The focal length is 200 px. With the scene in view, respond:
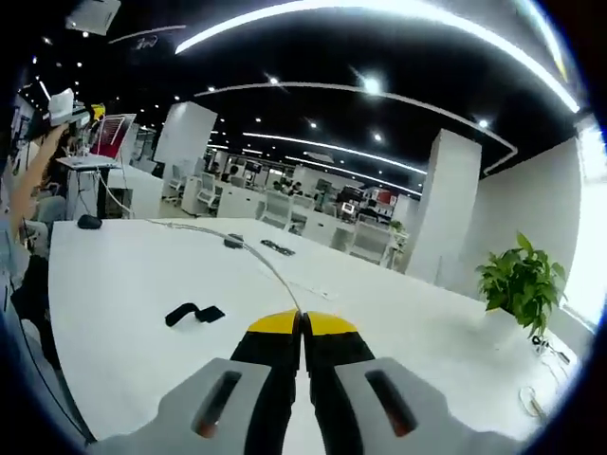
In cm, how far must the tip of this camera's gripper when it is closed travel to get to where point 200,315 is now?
26.7

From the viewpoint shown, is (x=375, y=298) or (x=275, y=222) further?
(x=275, y=222)

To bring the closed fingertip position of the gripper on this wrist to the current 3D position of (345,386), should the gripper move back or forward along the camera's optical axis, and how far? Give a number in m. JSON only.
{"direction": "back", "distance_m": 0.082}

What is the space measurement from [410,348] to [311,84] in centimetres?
323.7

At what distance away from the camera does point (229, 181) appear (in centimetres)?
442.7

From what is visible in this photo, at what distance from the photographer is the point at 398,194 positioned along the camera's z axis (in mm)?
4667

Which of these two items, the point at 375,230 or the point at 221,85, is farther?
the point at 221,85

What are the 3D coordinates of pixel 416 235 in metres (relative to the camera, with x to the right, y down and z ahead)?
(1.547, 0.132, 2.395)

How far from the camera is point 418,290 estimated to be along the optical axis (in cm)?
77.9

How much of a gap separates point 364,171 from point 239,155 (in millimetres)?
3344

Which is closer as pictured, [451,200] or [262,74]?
[451,200]

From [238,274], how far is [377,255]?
197.0cm

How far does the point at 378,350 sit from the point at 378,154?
5005 millimetres

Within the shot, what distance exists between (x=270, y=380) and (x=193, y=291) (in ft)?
1.266

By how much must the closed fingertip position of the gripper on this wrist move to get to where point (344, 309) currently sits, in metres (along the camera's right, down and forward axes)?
(0.099, 0.162, 0.354)

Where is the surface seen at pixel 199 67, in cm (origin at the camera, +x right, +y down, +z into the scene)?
(-190.8, -294.7, 248.7)

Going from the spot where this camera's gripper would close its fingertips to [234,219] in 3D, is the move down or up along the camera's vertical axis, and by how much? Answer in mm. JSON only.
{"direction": "up", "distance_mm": 92}

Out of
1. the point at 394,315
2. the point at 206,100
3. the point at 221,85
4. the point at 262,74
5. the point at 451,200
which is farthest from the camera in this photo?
the point at 206,100

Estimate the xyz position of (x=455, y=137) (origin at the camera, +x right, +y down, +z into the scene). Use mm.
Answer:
(2146, -1230, 1989)

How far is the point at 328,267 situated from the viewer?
2.576 feet

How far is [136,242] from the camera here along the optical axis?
0.436 m

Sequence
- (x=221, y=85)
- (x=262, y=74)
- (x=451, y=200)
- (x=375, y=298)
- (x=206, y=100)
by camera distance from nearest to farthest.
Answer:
1. (x=375, y=298)
2. (x=451, y=200)
3. (x=262, y=74)
4. (x=221, y=85)
5. (x=206, y=100)

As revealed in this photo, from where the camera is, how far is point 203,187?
333.3 centimetres

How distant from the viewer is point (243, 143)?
16.194ft

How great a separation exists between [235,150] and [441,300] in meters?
5.518

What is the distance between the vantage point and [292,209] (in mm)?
2608

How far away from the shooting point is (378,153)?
179.07 inches
